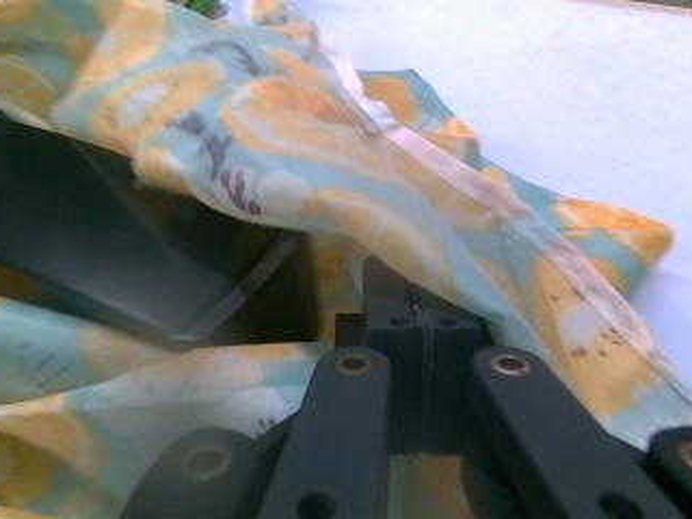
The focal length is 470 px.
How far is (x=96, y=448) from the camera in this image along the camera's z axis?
9.6 centimetres

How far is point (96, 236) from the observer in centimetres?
11.0

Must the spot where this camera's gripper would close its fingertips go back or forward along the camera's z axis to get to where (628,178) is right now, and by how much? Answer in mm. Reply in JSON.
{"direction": "forward", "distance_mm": 114}

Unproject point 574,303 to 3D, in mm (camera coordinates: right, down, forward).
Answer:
(60, 12, 122)

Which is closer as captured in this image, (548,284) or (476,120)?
(548,284)

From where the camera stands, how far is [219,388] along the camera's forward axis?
9.5 cm

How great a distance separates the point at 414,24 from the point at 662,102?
0.645ft

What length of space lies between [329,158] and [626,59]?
28.7 cm

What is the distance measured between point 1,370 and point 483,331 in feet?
0.382

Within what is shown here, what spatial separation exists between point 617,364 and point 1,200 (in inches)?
6.33

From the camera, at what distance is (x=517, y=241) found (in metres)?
0.124

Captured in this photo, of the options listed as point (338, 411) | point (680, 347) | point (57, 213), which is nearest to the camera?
point (338, 411)

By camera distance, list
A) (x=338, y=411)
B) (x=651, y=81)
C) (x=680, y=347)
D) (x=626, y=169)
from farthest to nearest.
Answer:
(x=651, y=81) → (x=626, y=169) → (x=680, y=347) → (x=338, y=411)

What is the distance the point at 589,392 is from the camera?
11.2 centimetres

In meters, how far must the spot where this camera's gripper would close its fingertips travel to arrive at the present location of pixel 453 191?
0.031

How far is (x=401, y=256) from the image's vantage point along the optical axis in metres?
0.090

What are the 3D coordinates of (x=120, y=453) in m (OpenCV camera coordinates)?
(-0.046, 0.039, 0.096)

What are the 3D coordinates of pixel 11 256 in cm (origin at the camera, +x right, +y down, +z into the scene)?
(-7.3, -0.1, 10.4)

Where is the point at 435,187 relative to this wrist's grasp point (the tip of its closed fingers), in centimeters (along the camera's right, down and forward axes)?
(1.1, -2.5, 1.1)

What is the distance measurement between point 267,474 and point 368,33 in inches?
15.01

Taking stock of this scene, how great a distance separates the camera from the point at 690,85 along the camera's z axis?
0.265 meters

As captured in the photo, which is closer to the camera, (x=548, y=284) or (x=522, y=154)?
(x=548, y=284)

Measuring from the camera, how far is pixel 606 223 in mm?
190

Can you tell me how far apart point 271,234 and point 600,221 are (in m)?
0.145

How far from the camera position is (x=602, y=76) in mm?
285

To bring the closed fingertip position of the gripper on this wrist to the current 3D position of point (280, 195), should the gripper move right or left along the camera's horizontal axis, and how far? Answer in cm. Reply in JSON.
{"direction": "left", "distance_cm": 2.5}
